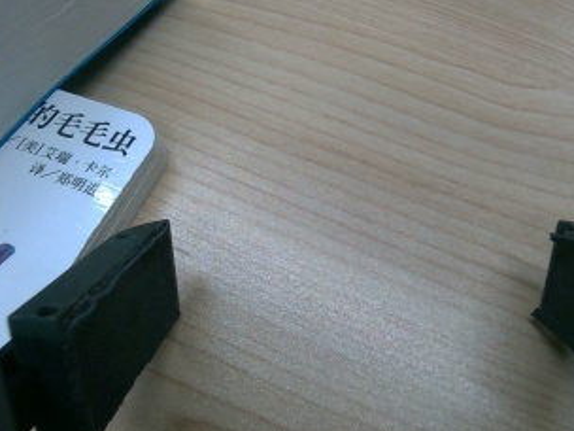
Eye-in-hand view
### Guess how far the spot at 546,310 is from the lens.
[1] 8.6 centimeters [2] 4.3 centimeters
[1] 8.6 centimeters

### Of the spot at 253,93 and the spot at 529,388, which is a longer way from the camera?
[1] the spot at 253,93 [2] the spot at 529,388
[1] the spot at 253,93

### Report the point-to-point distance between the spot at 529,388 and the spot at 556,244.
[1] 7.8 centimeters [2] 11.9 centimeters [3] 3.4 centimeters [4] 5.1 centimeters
[3] 3.4 centimeters

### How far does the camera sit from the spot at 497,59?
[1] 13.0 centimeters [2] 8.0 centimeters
[1] 13.0 centimeters

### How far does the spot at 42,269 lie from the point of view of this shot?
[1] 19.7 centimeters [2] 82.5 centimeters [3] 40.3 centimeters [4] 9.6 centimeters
[4] 9.6 centimeters

